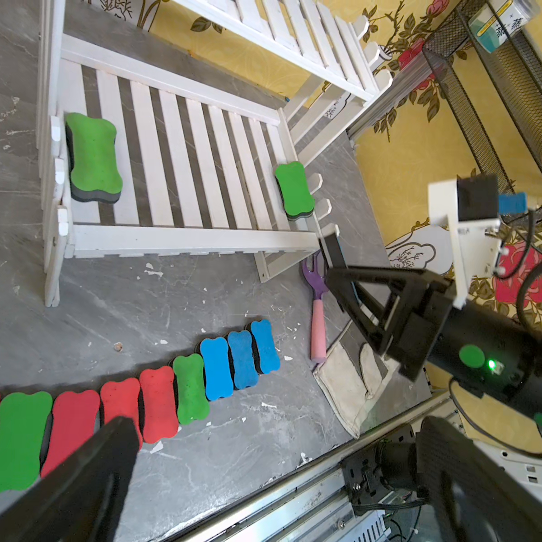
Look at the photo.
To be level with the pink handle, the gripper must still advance 368 millimetres.
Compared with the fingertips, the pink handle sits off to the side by 79 millimetres right.
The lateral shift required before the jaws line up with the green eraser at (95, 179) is 144 millimetres left.
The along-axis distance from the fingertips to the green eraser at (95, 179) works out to 185 millimetres.
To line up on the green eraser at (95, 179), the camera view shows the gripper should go up.
